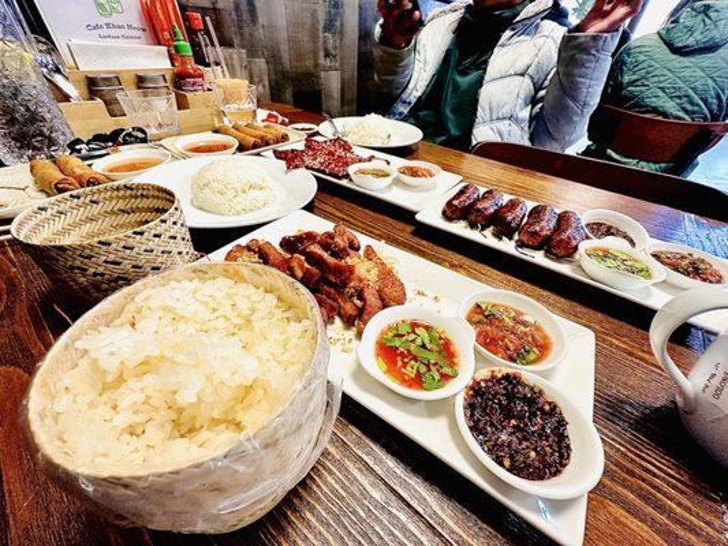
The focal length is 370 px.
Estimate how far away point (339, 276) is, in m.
0.325
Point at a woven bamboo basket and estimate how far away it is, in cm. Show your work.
Pixel: (216, 475)
Endpoints: (36, 459), (339, 399)
Size in pixels = √((339 - 36)² + (459 - 399)²) = 309 px
Physical size ≈ 12.9 cm
Depth = focal length × physical size / size in pixels = 370 × 12.9 / 309 = 15.4 cm
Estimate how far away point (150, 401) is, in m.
0.174
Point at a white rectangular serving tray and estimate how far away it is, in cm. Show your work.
Pixel: (392, 190)
Endpoints: (264, 152), (443, 193)
Size in pixels = √((443 - 264)² + (193 - 152)²) = 184 px
Physical size ≈ 22.4 cm
Depth = focal length × physical size / size in pixels = 370 × 22.4 / 184 = 45.0 cm
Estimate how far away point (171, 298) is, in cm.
20.5
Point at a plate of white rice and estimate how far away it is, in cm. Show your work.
Pixel: (234, 190)
Endpoints: (133, 180), (314, 193)
Size in pixels = √((314 - 133)² + (193 - 180)²) = 181 px
Physical size ≈ 19.6 cm
Depth = focal length × physical size / size in pixels = 370 × 19.6 / 181 = 40.1 cm
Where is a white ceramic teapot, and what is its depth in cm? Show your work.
Pixel: (705, 371)
Endpoints: (684, 292), (724, 466)
Size in pixels = √((724 - 684)² + (466 - 292)²) = 179 px
Physical size ≈ 10.5 cm
Depth = focal length × physical size / size in pixels = 370 × 10.5 / 179 = 21.7 cm
